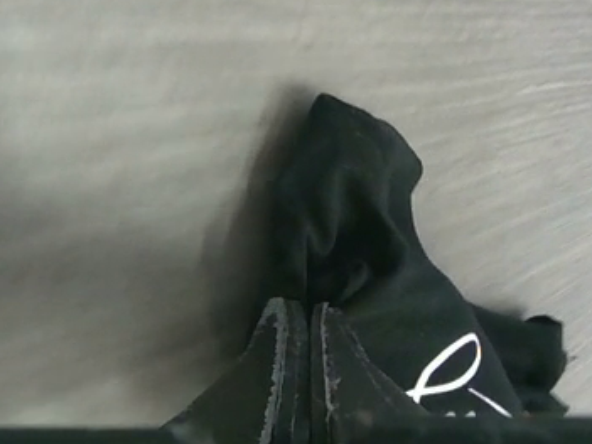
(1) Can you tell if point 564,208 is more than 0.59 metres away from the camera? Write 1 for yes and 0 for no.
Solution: 0
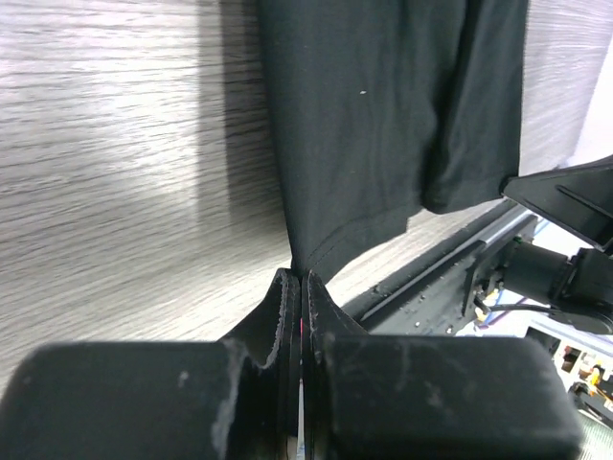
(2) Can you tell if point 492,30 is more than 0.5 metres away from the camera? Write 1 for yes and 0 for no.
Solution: 0
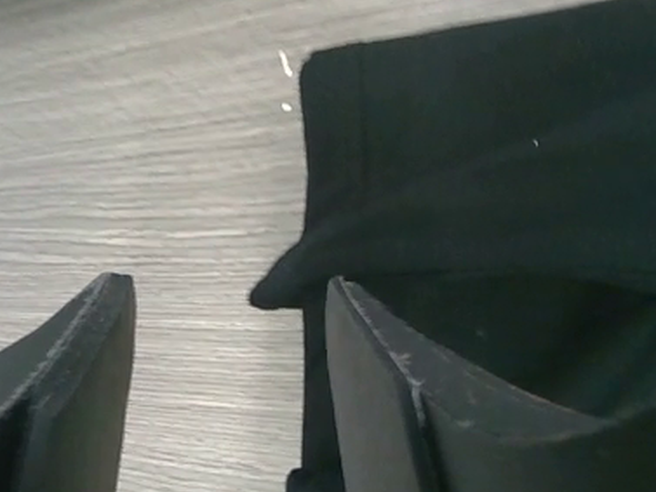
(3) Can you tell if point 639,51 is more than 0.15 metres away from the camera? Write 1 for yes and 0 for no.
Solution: 1
